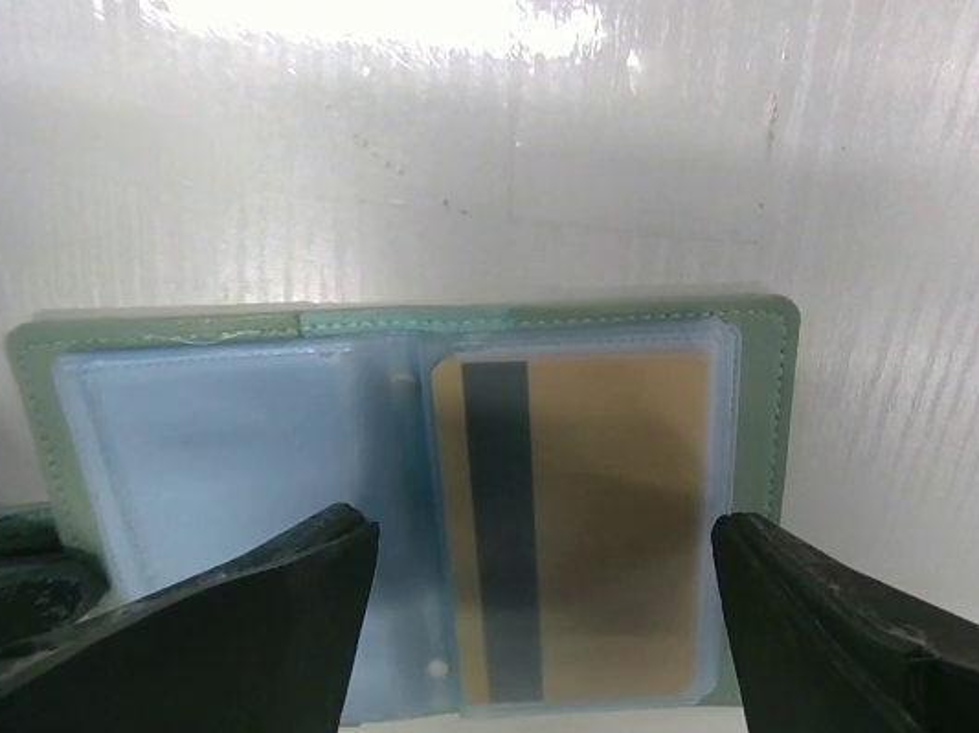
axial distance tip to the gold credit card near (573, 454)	13 mm
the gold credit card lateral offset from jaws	right: 5 mm
